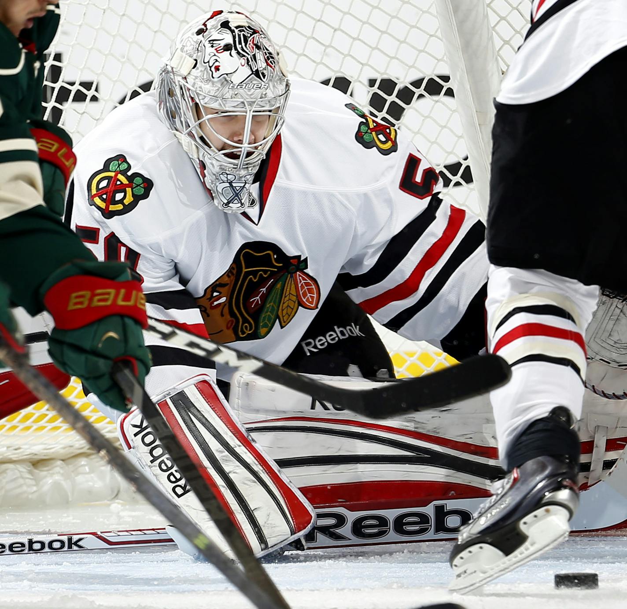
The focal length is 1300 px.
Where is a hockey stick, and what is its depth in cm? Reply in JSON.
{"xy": [355, 400], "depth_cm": 210.8}
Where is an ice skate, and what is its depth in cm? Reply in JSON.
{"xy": [517, 522], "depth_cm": 195.6}
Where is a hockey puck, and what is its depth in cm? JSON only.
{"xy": [577, 581], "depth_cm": 205.8}
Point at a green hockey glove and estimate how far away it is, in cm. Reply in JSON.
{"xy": [97, 324], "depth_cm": 188.7}
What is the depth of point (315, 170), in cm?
285.0
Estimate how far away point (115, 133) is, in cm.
276.2
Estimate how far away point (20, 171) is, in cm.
192.4
